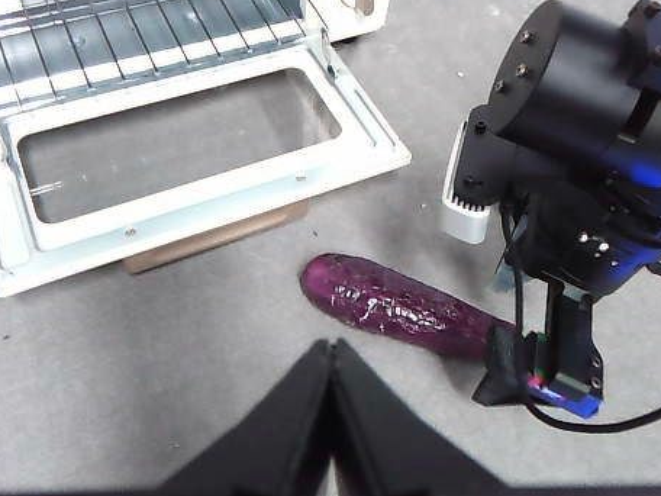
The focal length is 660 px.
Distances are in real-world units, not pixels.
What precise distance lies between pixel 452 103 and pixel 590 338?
29.1cm

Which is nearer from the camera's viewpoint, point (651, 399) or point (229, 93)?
point (651, 399)

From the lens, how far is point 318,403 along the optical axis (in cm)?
10.3

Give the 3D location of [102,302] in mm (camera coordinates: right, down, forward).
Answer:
(-156, 37, 451)

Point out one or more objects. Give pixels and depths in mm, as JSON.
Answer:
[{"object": "eggplant", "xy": [399, 306], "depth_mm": 438}]

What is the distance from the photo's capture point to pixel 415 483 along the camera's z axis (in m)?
0.08

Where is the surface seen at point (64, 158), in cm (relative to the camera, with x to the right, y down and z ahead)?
(-20.7, -7.0, 51.3)

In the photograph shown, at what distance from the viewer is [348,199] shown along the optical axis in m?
0.52

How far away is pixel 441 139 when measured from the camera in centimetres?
55.7

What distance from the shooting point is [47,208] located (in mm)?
487

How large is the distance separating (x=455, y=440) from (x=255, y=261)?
18.3cm

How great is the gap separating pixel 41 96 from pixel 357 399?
18.28 inches

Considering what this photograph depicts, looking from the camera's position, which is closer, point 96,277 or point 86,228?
point 86,228

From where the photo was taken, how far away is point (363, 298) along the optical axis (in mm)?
443

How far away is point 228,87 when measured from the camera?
1.866 feet

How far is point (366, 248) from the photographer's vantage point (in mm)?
493

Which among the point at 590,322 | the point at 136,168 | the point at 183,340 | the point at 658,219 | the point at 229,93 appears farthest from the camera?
the point at 229,93

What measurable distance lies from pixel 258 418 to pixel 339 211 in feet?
1.37
